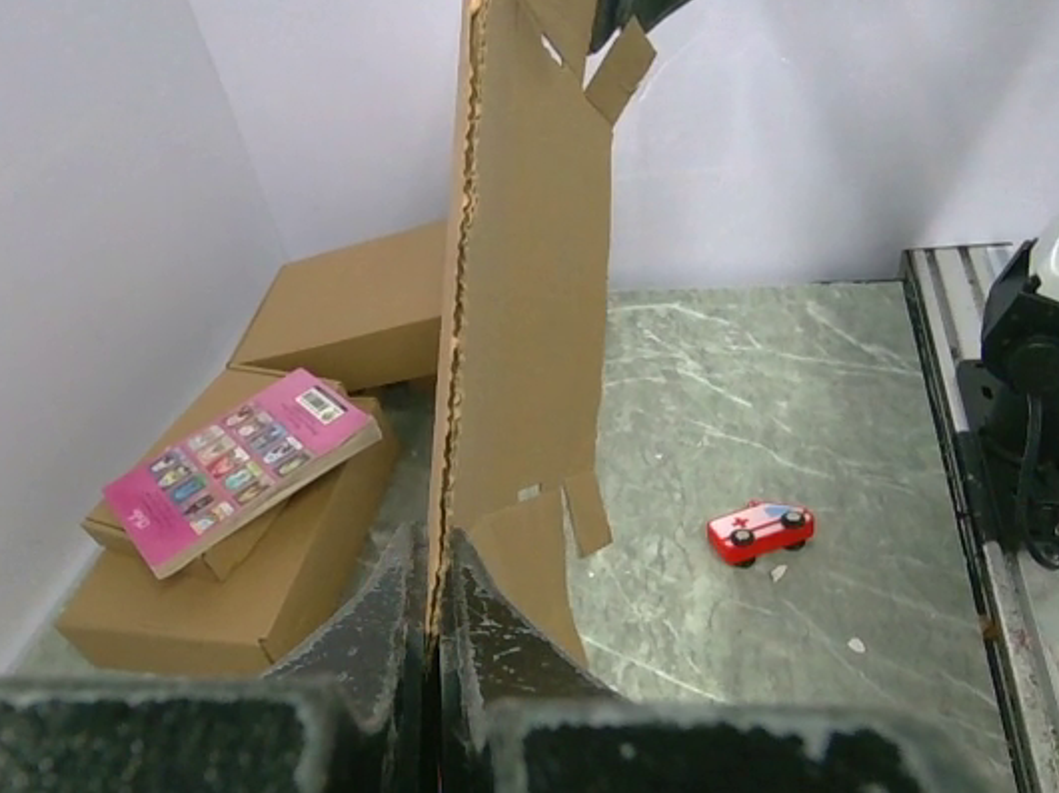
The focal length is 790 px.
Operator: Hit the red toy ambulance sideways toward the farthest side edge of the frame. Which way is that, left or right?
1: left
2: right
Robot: 1
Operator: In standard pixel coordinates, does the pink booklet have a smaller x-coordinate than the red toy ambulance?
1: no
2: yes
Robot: 2
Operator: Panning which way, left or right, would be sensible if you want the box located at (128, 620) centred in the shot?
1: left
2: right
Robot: 1
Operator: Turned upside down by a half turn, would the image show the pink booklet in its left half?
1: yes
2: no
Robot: 2
